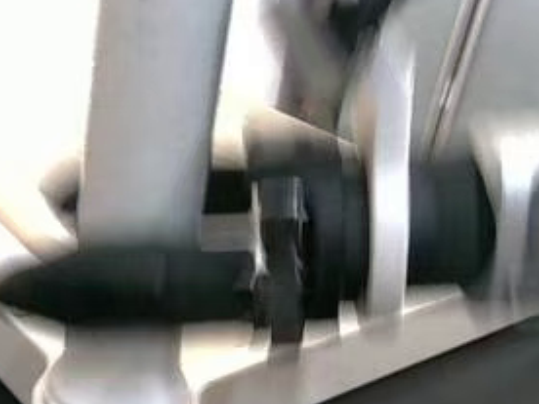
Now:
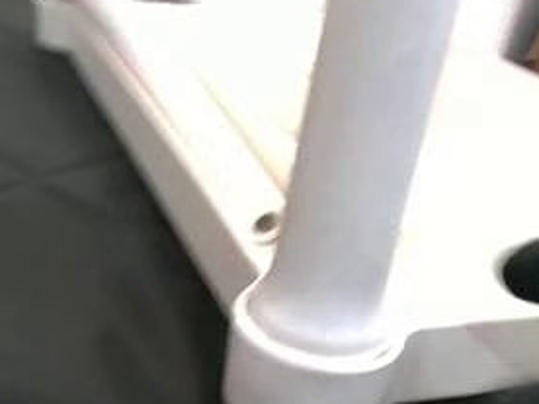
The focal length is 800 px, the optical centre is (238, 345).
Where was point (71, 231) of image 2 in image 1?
out of view
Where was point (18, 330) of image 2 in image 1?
out of view
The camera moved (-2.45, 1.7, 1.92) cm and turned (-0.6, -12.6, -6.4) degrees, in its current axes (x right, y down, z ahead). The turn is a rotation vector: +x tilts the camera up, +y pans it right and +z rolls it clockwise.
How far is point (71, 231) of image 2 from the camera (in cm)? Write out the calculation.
Match in image 1: out of view, so can't triangulate
Depth ≈ 36.2 cm
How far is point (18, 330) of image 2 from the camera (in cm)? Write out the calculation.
Match in image 1: out of view, so can't triangulate
Depth ≈ 29.2 cm
